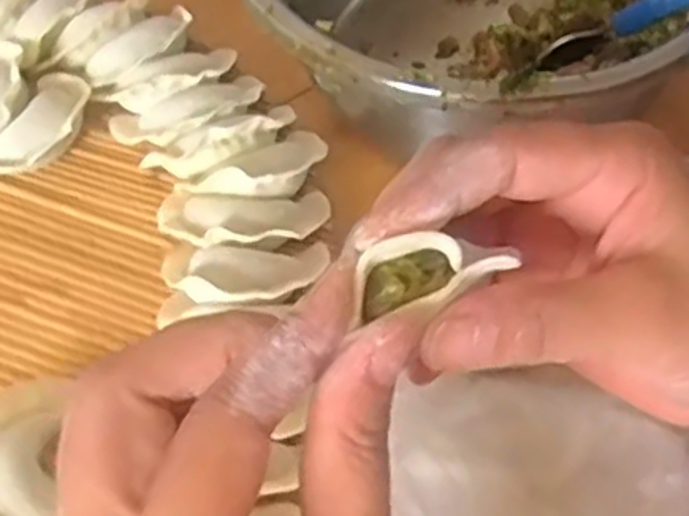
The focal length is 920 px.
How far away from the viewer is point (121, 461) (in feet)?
0.636

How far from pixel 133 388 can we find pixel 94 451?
13 mm

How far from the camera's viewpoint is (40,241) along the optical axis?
0.395 m

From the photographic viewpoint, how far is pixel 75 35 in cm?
42.6

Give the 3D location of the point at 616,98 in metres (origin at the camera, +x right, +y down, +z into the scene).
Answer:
(0.095, -0.055, 0.311)

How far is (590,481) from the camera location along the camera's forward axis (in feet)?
1.060

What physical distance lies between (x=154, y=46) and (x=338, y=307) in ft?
0.847

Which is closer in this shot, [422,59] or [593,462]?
[593,462]

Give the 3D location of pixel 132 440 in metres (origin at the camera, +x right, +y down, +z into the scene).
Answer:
(-0.041, 0.035, 0.195)

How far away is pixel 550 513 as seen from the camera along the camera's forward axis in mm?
317

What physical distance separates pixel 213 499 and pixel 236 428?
0.013 meters

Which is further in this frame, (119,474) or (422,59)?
(422,59)

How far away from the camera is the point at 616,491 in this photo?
0.322m

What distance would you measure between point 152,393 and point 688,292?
0.124 metres

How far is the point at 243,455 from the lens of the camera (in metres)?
0.183

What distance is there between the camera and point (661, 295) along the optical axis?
8.53 inches

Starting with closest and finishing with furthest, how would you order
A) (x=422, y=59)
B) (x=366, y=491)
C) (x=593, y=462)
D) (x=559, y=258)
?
(x=366, y=491), (x=559, y=258), (x=593, y=462), (x=422, y=59)

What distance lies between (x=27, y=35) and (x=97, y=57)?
35mm

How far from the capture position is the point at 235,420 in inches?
7.24

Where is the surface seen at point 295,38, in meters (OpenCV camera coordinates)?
(-0.018, -0.080, 0.335)

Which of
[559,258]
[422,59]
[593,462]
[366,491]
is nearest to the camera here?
[366,491]

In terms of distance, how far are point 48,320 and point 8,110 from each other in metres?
0.099
